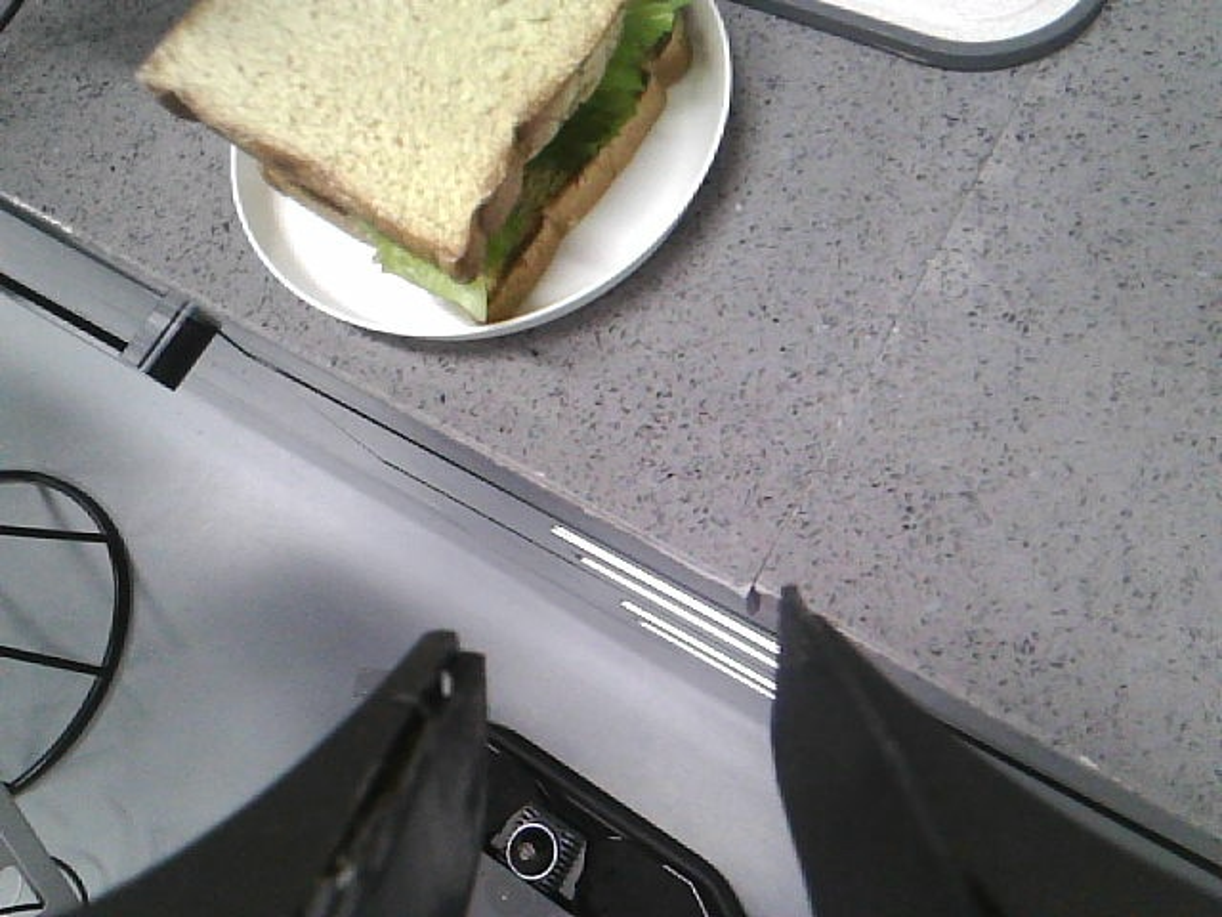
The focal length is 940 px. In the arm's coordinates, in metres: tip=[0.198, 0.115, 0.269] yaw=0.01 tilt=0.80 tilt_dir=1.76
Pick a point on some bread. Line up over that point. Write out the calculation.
Bread: pixel (384, 85)
Where the gripper would land: (733, 785)
Gap right in the picture ≈ -0.085 m
Gap up in the picture ≈ 0.198 m
Picture right, in the arm's axes = (cos(yaw), sin(yaw)) = (cos(0.01), sin(0.01)) = (1.000, 0.010)
Picture up, in the arm's axes = (-sin(yaw), cos(yaw)) = (-0.010, 1.000)
Move = gap right × picture right + gap up × picture up = -0.085 × (1.000, 0.010) + 0.198 × (-0.010, 1.000) = (-0.087, 0.197) m
New position = tip + move = (0.198, 0.115) + (-0.087, 0.197) = (0.111, 0.312) m
Distance to move = √((-0.087)² + 0.197²) = 0.215 m
Already lined up (within 0.02 m)? 0.215 ≥ 0.02, so no
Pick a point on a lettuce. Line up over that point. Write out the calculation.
Lettuce: pixel (608, 109)
Where the gripper would land: (733, 785)
Gap right in the picture ≈ -0.022 m
Gap up in the picture ≈ 0.206 m
Picture right, in the arm's axes = (cos(yaw), sin(yaw)) = (cos(0.01), sin(0.01)) = (1.000, 0.010)
Picture up, in the arm's axes = (-sin(yaw), cos(yaw)) = (-0.010, 1.000)
Move = gap right × picture right + gap up × picture up = -0.022 × (1.000, 0.010) + 0.206 × (-0.010, 1.000) = (-0.024, 0.206) m
New position = tip + move = (0.198, 0.115) + (-0.024, 0.206) = (0.174, 0.321) m
Distance to move = √((-0.024)² + 0.206²) = 0.207 m
Already lined up (within 0.02 m)? 0.207 ≥ 0.02, so no
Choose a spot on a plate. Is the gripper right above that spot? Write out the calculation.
Plate: pixel (312, 256)
Where the gripper would land: (733, 785)
Gap right in the picture ≈ -0.134 m
Gap up in the picture ≈ 0.179 m
Picture right, in the arm's axes = (cos(yaw), sin(yaw)) = (cos(0.01), sin(0.01)) = (1.000, 0.010)
Picture up, in the arm's axes = (-sin(yaw), cos(yaw)) = (-0.010, 1.000)
Move = gap right × picture right + gap up × picture up = -0.134 × (1.000, 0.010) + 0.179 × (-0.010, 1.000) = (-0.136, 0.178) m
New position = tip + move = (0.198, 0.115) + (-0.136, 0.178) = (0.062, 0.293) m
Distance to move = √((-0.136)² + 0.178²) = 0.224 m
Lined up (within 0.02 m)? 0.224 ≥ 0.02, so no
